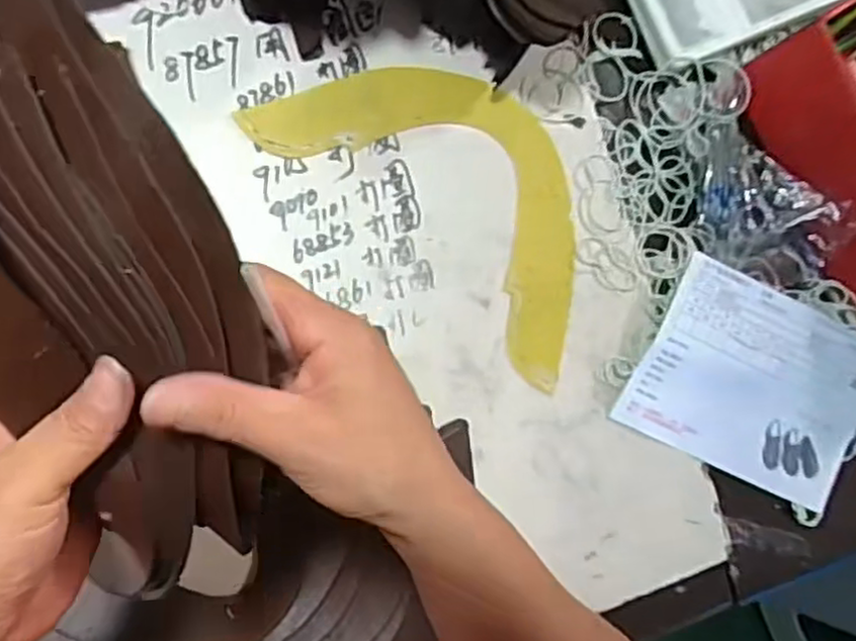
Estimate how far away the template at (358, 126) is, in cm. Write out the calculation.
Endpoints: (235, 112), (554, 389)
True span: about 33.3 cm
Span in pixels = sqrt((554 - 235)^2 + (389 - 112)^2) = 422 px
Focal length: about 720 px
Depth = focal length * true span / span in pixels = 720 * 33.3 / 422 = 56.8 cm
